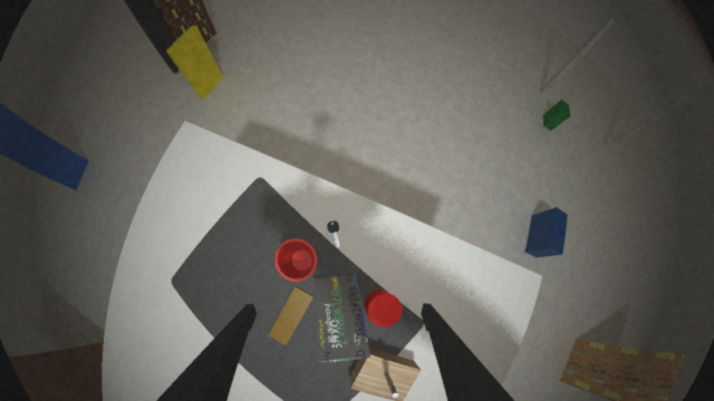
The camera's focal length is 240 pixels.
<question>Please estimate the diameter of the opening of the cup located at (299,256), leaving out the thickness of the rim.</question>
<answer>~2 inches</answer>
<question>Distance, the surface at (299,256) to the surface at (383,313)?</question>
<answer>~6 inches</answer>
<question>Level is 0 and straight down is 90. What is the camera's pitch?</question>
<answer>~75°</answer>
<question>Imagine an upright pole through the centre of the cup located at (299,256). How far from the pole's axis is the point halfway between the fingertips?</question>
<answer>~3 inches</answer>
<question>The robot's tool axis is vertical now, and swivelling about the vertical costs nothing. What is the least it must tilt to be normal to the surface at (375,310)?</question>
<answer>~1°</answer>
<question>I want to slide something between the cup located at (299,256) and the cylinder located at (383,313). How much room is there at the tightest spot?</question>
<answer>~3 inches</answer>
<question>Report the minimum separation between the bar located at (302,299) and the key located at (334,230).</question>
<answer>~3 inches</answer>
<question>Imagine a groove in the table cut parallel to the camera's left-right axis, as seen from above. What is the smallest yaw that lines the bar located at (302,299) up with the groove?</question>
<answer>~62°</answer>
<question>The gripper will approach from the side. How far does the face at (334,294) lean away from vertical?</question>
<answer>~53°</answer>
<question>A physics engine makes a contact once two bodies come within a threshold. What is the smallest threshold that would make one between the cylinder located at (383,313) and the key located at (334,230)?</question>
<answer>~3 inches</answer>
